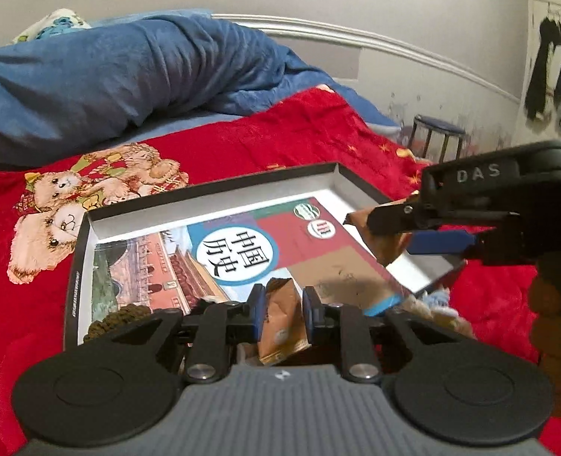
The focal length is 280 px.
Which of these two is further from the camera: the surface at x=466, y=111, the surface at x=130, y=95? The surface at x=466, y=111 is deeper.
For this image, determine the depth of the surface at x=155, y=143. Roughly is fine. Roughly 0.50 m.
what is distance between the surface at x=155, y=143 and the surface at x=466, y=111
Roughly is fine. 2.05 m
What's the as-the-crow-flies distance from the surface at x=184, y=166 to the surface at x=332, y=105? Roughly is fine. They're about 0.40 m apart.
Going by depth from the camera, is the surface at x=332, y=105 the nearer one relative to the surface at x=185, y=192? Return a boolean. False
